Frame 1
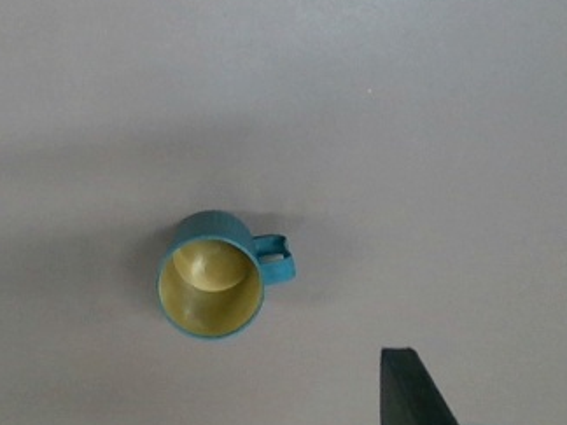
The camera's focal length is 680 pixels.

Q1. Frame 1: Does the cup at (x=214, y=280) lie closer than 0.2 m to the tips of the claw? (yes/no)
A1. No

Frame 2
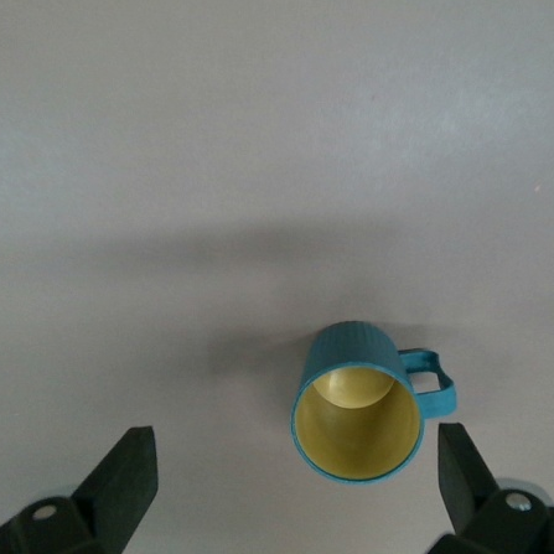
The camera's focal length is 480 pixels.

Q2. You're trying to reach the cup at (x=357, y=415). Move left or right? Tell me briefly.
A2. To center on the cup at (x=357, y=415), the arm must translate right.

